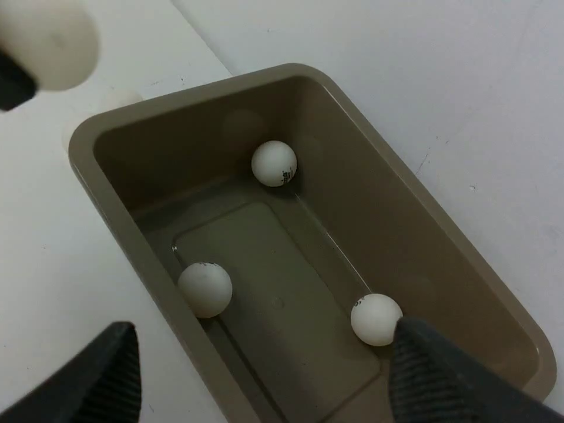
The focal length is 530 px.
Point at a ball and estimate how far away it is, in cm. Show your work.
Location: (375, 313)
Edges: (365, 342), (384, 294)
Apparent size = sqrt((384 - 365)^2 + (342 - 294)^2) = 52 px
Physical size: about 3.9 cm
Distance from the camera = focal length * physical size / apparent size = 530 * 3.9 / 52 = 39.8 cm
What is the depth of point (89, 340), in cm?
36.3
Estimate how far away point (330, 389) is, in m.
0.401
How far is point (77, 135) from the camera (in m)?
0.335
